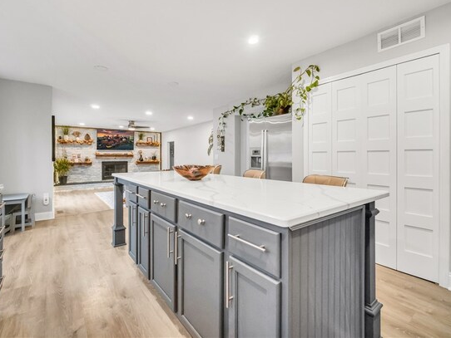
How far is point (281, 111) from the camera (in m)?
3.557
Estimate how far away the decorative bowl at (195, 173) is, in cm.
194.8
